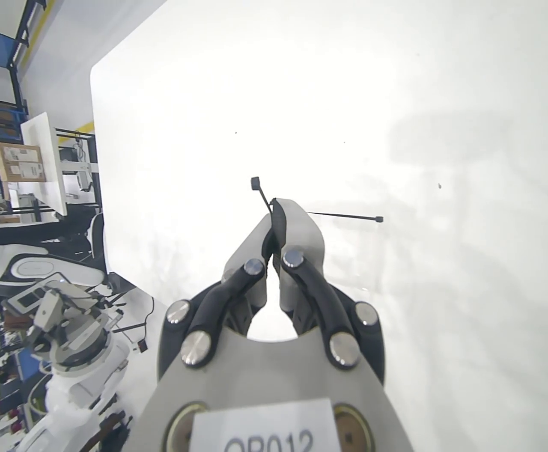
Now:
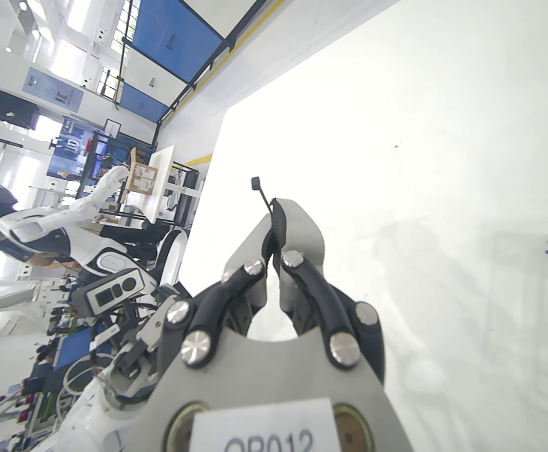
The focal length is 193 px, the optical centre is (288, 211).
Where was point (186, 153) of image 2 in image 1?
[75, 112]
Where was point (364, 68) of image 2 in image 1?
[203, 38]
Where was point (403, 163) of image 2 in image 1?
[245, 145]
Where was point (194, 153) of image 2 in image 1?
[86, 112]
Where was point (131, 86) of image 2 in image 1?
out of view
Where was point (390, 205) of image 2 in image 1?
[243, 181]
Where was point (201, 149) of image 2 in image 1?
[93, 105]
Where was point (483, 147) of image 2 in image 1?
[283, 134]
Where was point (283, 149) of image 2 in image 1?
[160, 128]
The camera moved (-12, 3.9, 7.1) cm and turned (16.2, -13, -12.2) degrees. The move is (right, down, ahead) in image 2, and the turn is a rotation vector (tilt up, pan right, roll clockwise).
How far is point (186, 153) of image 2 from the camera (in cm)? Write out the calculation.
In image 1: (75, 112)
Lens distortion: small
Without the rotation = (75, 112) rotated by (-16.2, 13, 12.2) degrees = (182, 157)
Shift in x = 182 - 186 = -4 px, too small to triangulate
Estimated depth ≈ 300.9 cm
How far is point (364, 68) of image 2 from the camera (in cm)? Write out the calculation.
In image 1: (203, 38)
Lens distortion: small
Without the rotation = (203, 38) rotated by (-16.2, 13, 12.2) degrees = (286, 117)
Shift in x = 286 - 364 = -78 px
Pixels from centre = 286 - 288 = -2 px
Depth = (focal length * move right - pixels from centre * move ahead) / shift = (193 * (-12) - (-2) * 7.1) / (-78) = (-2316 - (-14.2)) / (-78) = -2301.8 / (-78) = 29.5 cm
